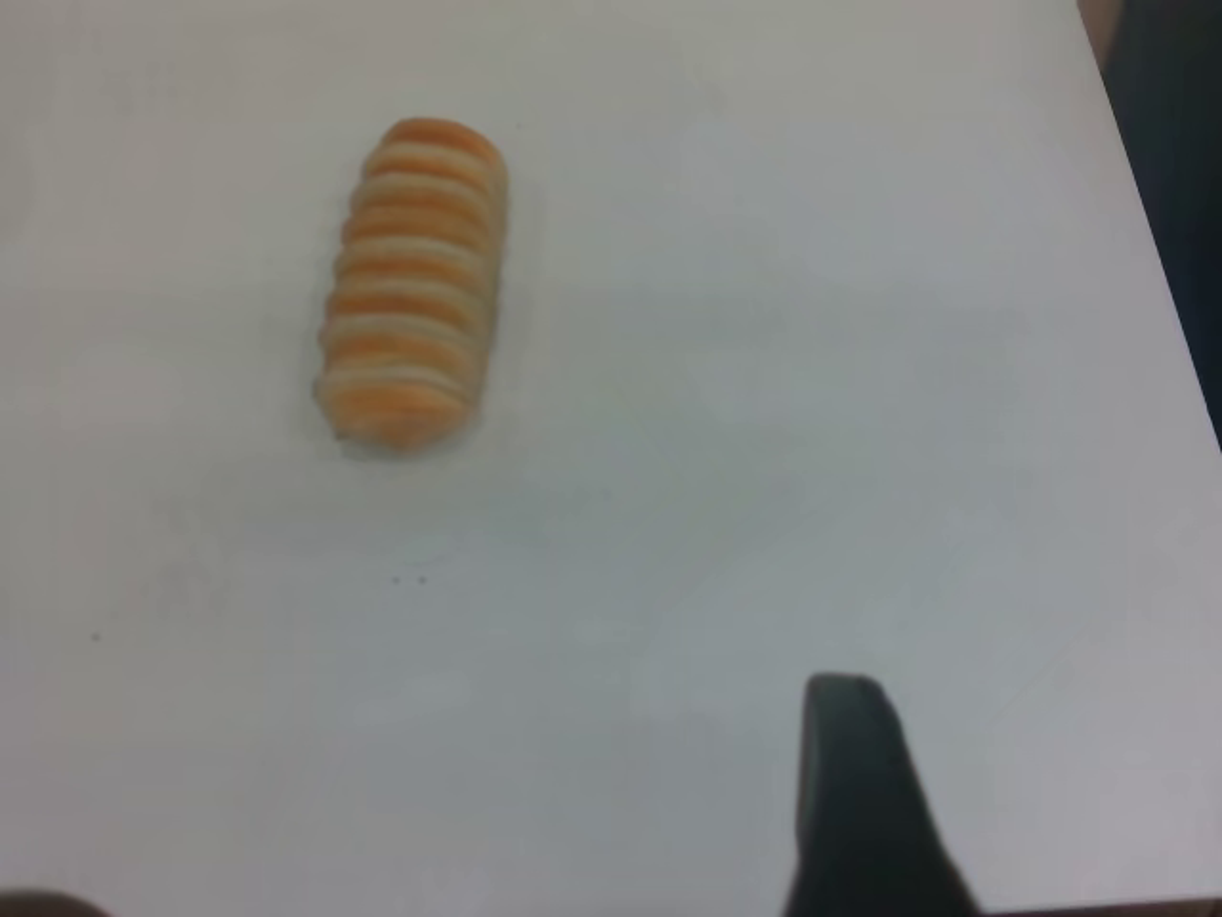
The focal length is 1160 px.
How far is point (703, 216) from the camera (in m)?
0.520
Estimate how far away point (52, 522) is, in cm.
44.4
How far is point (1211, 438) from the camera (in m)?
0.483
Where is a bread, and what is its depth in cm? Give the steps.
Location: (405, 339)
Edges: (334, 266), (493, 299)
Size in the image = √((493 − 334)² + (299 − 266)²) = 162 px
Physical size ≈ 6.3 cm
Distance from the camera = focal length × physical size / size in the image = 1160 × 6.3 / 162 = 45.1 cm
